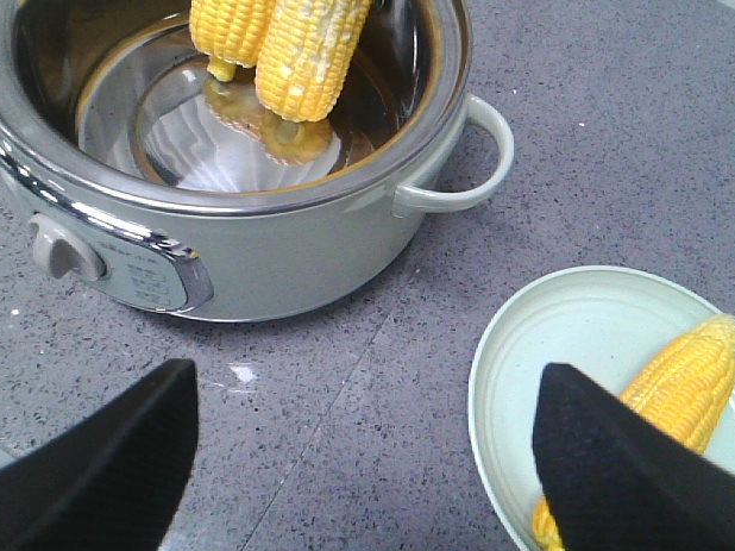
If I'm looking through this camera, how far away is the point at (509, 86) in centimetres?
47.7 cm
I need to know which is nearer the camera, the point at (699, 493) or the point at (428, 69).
the point at (699, 493)
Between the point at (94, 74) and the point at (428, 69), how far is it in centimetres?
18.8 cm
